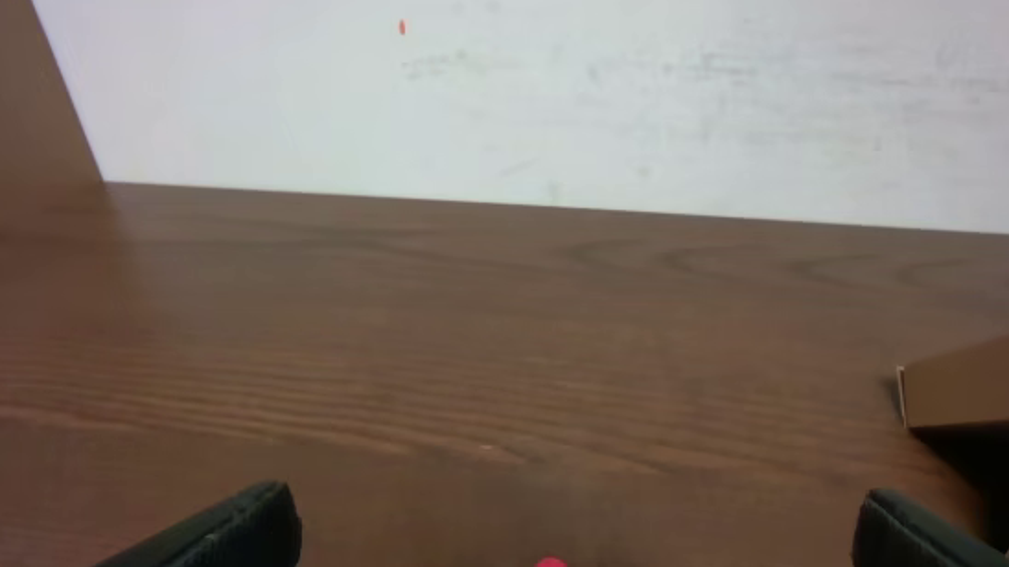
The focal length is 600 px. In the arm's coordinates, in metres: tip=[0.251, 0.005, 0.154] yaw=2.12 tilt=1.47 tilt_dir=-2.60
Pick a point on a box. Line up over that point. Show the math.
Box: pixel (1002, 387)
Where the gripper would land: below the picture
Offset right in the picture ~ 0.207 m
Offset up in the picture ~ 0.156 m
Picture right, in the arm's axes = (cos(yaw), sin(yaw)) = (cos(2.12), sin(2.12)) = (-0.522, 0.853)
Picture up, in the arm's axes = (-sin(yaw), cos(yaw)) = (-0.853, -0.522)
Move = offset right * picture right + offset up * picture up = 0.207 * (-0.522, 0.853) + 0.156 * (-0.853, -0.522) = (-0.241, 0.095) m
Target = tip + move = (0.251, 0.005) + (-0.241, 0.095) = (0.010, 0.100) m
Distance to move = sqrt((-0.241)**2 + 0.095**2) = 0.259 m
Already lined up (within 0.02 m)? 0.259 >= 0.02, so no
